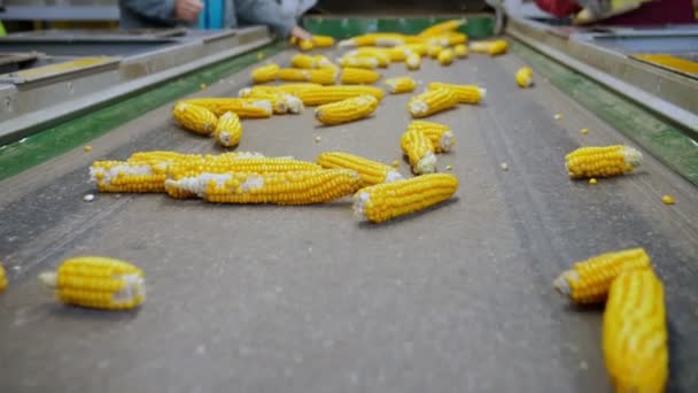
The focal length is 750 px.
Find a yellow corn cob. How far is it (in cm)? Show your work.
Position in the image: (271, 187)
Opposite edges: (168, 187), (358, 185)
Apparent size = √((358 − 168)² + (187 − 185)²) = 190 px
True size ≈ 19.5 cm
Depth = focal length × true size ÷ apparent size = 750 × 19.5 ÷ 190 = 77.0 cm
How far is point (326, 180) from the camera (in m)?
0.765
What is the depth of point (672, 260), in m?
0.656
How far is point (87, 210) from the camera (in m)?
0.766
